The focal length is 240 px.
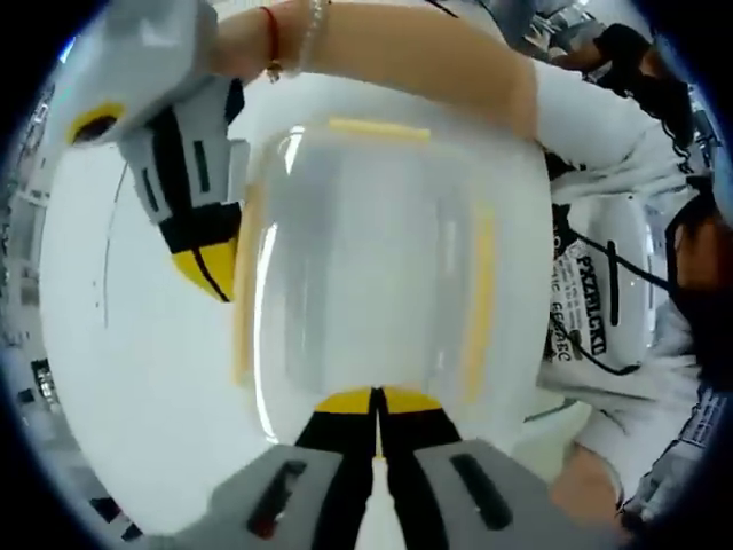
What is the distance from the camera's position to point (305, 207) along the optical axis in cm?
19.3

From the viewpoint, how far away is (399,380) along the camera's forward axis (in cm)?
19.5

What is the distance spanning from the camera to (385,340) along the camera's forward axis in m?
0.20

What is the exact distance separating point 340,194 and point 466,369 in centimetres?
19.3

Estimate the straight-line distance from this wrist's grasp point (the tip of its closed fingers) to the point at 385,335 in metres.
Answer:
0.07

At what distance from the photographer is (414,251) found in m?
0.20

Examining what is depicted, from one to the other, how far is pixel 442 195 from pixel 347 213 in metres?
0.09

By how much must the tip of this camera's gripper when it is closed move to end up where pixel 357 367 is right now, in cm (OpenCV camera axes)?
(-1.0, 2.8, 6.8)

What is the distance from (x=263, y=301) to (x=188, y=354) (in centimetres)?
11.1

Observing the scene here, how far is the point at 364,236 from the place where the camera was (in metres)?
0.20

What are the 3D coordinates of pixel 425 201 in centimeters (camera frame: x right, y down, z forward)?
(4.6, -6.3, 20.0)

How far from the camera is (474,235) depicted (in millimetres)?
202

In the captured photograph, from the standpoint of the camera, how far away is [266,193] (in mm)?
191

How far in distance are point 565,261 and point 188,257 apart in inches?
13.73

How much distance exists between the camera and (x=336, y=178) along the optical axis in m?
0.20

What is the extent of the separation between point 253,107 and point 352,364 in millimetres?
280

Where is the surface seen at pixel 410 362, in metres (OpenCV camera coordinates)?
(0.033, 0.076, 0.196)

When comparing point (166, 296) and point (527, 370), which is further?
point (527, 370)

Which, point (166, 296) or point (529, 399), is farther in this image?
point (529, 399)

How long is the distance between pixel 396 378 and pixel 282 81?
331 millimetres

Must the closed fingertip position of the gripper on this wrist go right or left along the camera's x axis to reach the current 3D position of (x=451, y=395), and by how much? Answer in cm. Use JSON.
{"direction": "right", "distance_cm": 7.7}

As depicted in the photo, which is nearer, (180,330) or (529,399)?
(180,330)

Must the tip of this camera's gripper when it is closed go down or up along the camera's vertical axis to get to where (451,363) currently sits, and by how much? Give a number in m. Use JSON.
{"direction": "down", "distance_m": 0.031}

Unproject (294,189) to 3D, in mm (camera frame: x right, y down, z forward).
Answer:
(-67, -72, 193)

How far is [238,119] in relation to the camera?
191 millimetres
